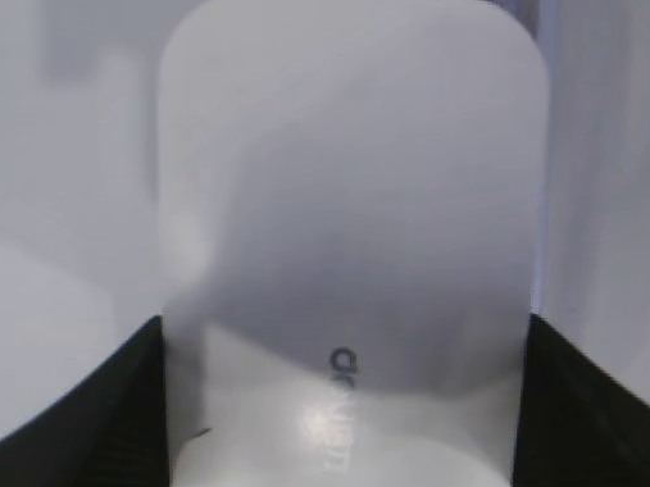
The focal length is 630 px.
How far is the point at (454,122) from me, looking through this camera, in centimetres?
9.6 cm.
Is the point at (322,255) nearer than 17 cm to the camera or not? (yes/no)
Yes.
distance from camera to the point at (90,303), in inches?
5.8 in.
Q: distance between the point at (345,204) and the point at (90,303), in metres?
0.078 m.
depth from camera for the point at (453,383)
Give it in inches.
4.2 in.
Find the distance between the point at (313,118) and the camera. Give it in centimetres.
9.6 cm.
